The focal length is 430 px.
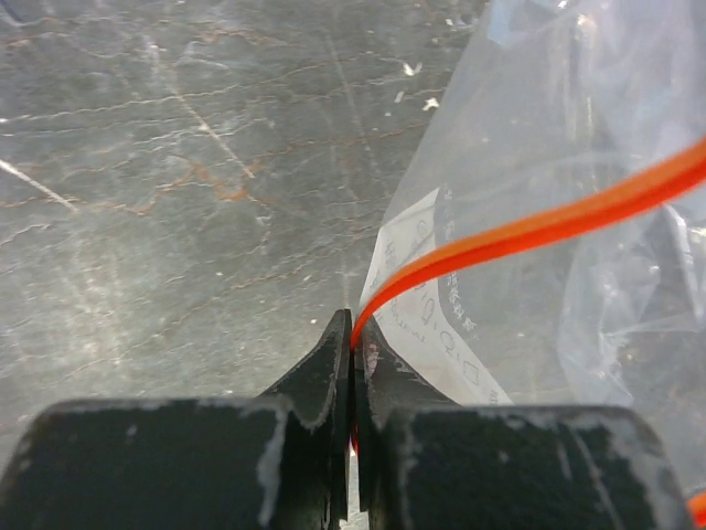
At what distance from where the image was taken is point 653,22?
0.330 meters

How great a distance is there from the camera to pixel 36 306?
212 millimetres

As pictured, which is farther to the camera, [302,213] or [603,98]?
[603,98]

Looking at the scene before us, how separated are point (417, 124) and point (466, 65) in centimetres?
5.3

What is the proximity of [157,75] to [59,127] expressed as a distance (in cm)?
5.3

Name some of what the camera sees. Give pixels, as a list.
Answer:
- zipper (530, 226)

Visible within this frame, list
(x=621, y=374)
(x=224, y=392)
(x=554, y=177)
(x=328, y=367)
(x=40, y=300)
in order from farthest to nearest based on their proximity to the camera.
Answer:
(x=621, y=374), (x=554, y=177), (x=224, y=392), (x=40, y=300), (x=328, y=367)

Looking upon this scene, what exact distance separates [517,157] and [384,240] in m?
0.118

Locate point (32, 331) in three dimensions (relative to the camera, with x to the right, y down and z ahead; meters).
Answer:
(-0.164, 0.034, 0.213)

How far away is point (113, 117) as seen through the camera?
0.213 m

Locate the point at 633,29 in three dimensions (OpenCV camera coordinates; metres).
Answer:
(0.209, -0.179, 0.325)

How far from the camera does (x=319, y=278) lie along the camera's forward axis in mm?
261

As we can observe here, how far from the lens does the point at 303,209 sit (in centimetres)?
25.2

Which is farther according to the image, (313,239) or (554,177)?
(554,177)

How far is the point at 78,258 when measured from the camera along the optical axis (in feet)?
0.708

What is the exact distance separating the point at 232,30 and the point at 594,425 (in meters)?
0.251

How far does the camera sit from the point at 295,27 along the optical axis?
0.236m

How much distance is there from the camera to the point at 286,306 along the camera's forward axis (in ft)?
0.840
